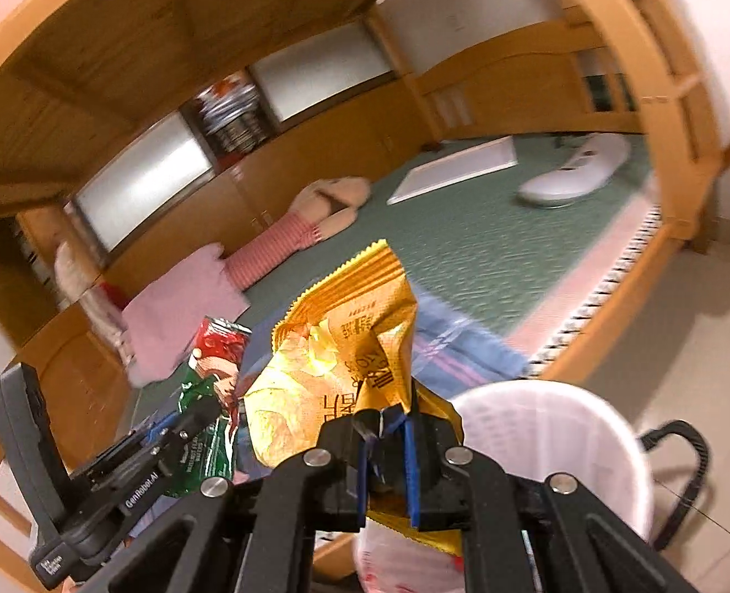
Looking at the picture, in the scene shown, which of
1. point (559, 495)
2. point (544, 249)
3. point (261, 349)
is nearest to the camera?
point (559, 495)

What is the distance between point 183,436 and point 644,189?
0.876 metres

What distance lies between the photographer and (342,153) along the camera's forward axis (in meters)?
1.657

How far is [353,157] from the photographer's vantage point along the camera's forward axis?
168.2cm

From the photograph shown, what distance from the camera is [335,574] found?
14.80 inches

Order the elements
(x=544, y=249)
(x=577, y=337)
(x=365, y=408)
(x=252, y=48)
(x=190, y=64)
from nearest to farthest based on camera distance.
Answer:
(x=365, y=408) → (x=577, y=337) → (x=544, y=249) → (x=190, y=64) → (x=252, y=48)

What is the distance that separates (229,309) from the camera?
1.126 m

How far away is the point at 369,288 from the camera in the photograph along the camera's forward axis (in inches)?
4.48

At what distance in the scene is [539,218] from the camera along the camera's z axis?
0.668 metres

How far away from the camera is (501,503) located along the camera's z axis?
0.190ft

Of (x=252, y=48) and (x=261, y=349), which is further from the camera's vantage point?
(x=252, y=48)

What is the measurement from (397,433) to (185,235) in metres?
1.701

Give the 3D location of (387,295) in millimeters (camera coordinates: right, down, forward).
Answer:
(7, 0, 109)

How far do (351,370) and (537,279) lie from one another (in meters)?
0.505

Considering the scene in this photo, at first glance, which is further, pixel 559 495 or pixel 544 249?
pixel 544 249

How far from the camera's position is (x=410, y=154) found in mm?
1782

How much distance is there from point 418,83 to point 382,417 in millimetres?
1926

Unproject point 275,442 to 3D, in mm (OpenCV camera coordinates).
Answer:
(-38, 59, 127)

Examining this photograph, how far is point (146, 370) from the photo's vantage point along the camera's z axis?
1.030 metres

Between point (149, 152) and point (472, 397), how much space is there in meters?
1.794

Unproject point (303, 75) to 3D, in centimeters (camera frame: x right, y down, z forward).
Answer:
(-34.5, -116.0, 148.8)

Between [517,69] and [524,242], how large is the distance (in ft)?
2.905
